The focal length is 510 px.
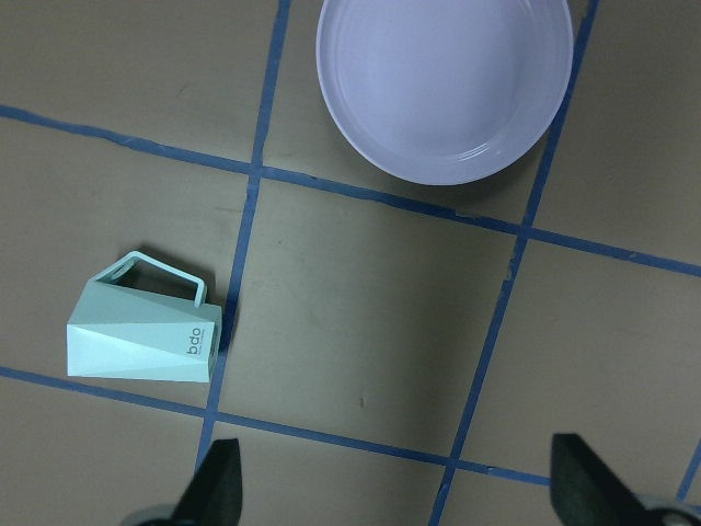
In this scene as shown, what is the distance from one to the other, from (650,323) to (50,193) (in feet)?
1.808

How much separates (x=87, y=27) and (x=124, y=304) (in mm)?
223

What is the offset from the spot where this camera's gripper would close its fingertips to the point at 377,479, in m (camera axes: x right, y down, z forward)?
(0.011, 0.157, 0.348)

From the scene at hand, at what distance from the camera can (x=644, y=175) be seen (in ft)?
1.448

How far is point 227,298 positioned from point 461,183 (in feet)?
0.754

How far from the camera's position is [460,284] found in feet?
1.516

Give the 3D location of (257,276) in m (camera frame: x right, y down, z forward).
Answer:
(-0.086, 0.010, 0.458)

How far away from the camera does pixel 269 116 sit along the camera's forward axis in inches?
16.71

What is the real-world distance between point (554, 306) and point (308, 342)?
0.755ft

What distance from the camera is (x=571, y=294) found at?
466 mm

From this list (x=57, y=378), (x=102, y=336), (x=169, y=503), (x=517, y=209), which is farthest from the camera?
(x=169, y=503)

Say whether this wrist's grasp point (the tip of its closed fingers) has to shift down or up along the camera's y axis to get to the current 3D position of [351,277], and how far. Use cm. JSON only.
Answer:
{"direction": "up", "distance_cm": 4.6}

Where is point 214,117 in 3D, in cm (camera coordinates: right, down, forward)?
(-11.6, -12.3, 42.4)

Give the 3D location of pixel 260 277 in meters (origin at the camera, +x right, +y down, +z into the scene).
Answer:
(-0.084, 0.011, 0.458)

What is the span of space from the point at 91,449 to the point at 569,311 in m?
0.475

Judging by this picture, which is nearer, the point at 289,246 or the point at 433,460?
the point at 289,246

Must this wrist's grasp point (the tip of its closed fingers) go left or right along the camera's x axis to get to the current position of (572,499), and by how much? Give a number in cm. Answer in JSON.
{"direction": "right", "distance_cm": 4.4}

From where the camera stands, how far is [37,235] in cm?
44.4

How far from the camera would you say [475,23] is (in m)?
0.405

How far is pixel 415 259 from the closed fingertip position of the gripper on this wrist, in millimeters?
306

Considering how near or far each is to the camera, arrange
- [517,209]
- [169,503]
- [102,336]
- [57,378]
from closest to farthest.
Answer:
[102,336] < [517,209] < [57,378] < [169,503]

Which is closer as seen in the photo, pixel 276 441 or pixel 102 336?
pixel 102 336

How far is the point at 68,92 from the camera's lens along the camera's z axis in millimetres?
417

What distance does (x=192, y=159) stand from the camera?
0.432 m

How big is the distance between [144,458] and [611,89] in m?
0.544

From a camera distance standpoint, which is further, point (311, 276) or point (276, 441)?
point (276, 441)

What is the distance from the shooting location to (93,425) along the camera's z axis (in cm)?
48.8
